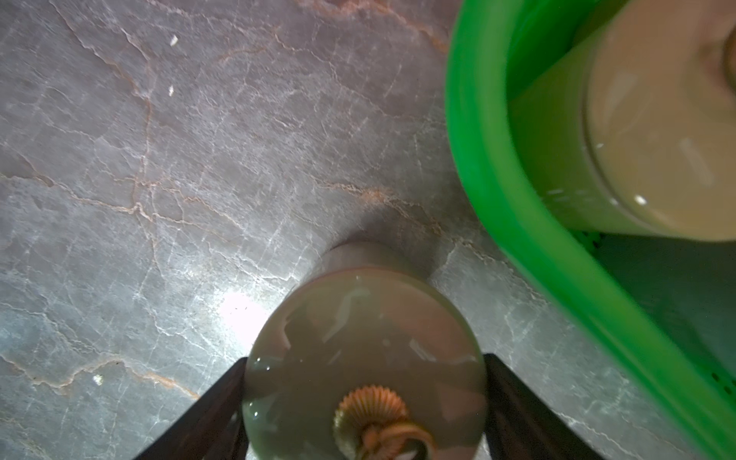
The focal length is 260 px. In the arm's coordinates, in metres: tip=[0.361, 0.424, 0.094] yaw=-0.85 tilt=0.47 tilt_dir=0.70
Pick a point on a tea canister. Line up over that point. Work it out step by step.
Tea canister: at (364, 350)
Spot straight below the gripper: (364, 372)
Offset right in the image ≈ 0.000 m
Offset up in the image ≈ 0.016 m
Image right, in the arm's axes = (cos(yaw), sin(yaw)) = (cos(-0.85), sin(-0.85)) = (0.660, -0.751)
Image up, in the arm's axes = (-sin(yaw), cos(yaw)) = (0.751, 0.660)
Move = offset right * image right + offset up * image up = 0.000 * (0.660, -0.751) + 0.016 * (0.751, 0.660) = (0.012, 0.011) m
New position = tip + move = (0.361, 0.424) + (0.012, 0.011) = (0.373, 0.435) m
Distance to move = sqrt(0.012^2 + 0.011^2) = 0.016 m
Already lined up (within 0.02 m)? 0.016 < 0.02, so yes
